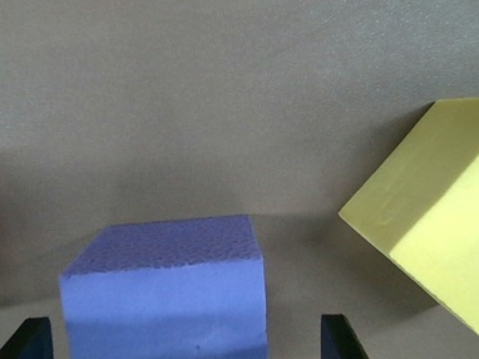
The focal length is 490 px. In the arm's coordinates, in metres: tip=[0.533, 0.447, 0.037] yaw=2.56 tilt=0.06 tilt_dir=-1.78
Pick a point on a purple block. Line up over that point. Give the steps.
Purple block: pixel (166, 349)
Going straight down, the gripper lands at: (186, 327)
Gap right in the picture ≈ -0.003 m
Gap up in the picture ≈ 0.005 m (measured parallel to the ground, though from here the point appears below the landing spot)
Picture right, in the arm's axes = (cos(yaw), sin(yaw)) = (cos(2.56), sin(2.56)) = (-0.836, 0.549)
Picture up, in the arm's axes = (-sin(yaw), cos(yaw)) = (-0.549, -0.836)
Move = gap right × picture right + gap up × picture up = -0.003 × (-0.836, 0.549) + 0.005 × (-0.549, -0.836) = (0.000, -0.006) m
New position = tip + move = (0.533, 0.447) + (0.000, -0.006) = (0.533, 0.441) m
Length of the move = √(0.000² + (-0.006)²) = 0.006 m
Lined up before moving (within 0.02 m)? 0.006 < 0.02, so yes
